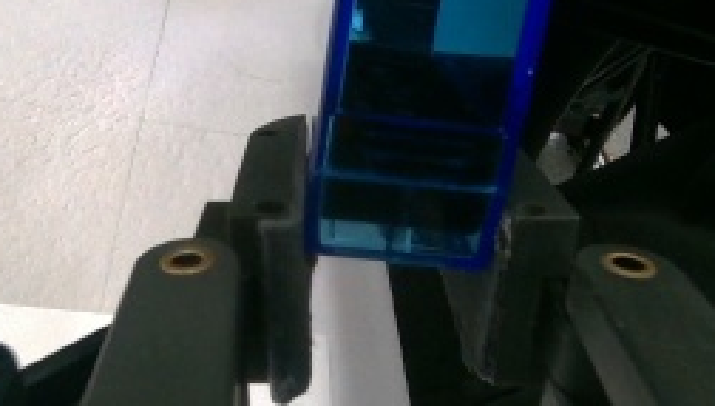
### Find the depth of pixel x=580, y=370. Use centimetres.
approx. 8.1 centimetres

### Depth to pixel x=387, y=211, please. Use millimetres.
approx. 92 millimetres

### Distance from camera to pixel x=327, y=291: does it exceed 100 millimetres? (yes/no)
yes

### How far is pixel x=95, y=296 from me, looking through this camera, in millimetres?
approx. 209 millimetres

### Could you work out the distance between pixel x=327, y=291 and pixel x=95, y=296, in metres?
approx. 0.086 metres

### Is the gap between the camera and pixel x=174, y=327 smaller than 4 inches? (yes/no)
yes

